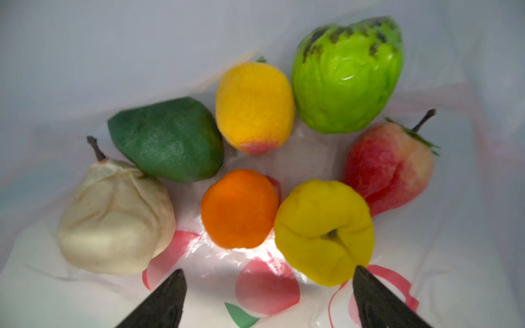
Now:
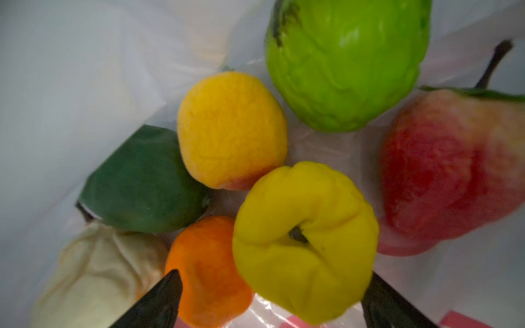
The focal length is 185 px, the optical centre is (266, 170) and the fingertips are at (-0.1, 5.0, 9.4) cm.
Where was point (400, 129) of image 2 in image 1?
[366, 139]
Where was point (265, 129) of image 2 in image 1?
[285, 115]
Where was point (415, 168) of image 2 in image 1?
[367, 165]
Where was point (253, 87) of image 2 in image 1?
[284, 83]
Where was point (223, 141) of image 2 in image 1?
[258, 114]
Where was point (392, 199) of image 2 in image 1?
[348, 181]
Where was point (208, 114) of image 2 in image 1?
[252, 92]
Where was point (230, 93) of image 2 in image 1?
[270, 83]
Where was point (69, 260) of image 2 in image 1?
[94, 197]
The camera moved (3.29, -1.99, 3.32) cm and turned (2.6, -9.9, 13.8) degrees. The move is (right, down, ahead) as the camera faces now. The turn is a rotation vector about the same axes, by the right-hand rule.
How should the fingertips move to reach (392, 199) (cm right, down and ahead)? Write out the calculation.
Same point in image 1: (348, 181)
Lens distortion: small
Without the rotation = (348, 181) rotated by (-2.6, 9.9, -13.8) degrees = (391, 165)
Parallax in y = 165 − 199 = -34 px
Pixels from centre = 165 − 170 = -5 px
Depth = (focal length × move down − pixels from centre × move ahead) ÷ parallax = (185 × (-1.99) − (-5) × 3.32) ÷ (-34) = (-368.15 − (-16.6)) ÷ (-34) = -351.55 ÷ (-34) = 10.3 cm
Right of the camera = (x − centre x) × depth ÷ focal length = (392 − 266) × 10.3 ÷ 185 = 7.0 cm
Down from the camera = (y − centre y) × depth ÷ focal length = (199 − 170) × 10.3 ÷ 185 = 1.6 cm
Offset = (right, down, depth) − fingertips = (7.0, 1.6, 10.3) − (-0.1, 5.0, 9.4) = (7.1, -3.4, 0.9) cm
If I closed now, would that point be between the fingertips? no
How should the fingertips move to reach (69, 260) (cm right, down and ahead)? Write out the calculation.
Same point in image 1: (94, 197)
Lens distortion: small
Without the rotation = (94, 197) rotated by (-2.6, 9.9, -13.8) degrees = (155, 234)
Parallax in x = 155 − 69 = 86 px
Pixels from centre = 155 − 266 = -111 px
Depth = (focal length × move right − pixels from centre × move ahead) ÷ parallax = (185 × 3.29 − (-111) × 3.32) ÷ 86 = (608.65 − (-368.52)) ÷ 86 = 977.17 ÷ 86 = 11.4 cm
Right of the camera ≈ -12.3 cm
Down from the camera ≈ 5.2 cm
Offset = (right, down, depth) − fingertips = (-12.3, 5.2, 11.4) − (-0.1, 5.0, 9.4) = (-12.2, 0.2, 2.0) cm
If I closed now, would that point be between the fingertips? no
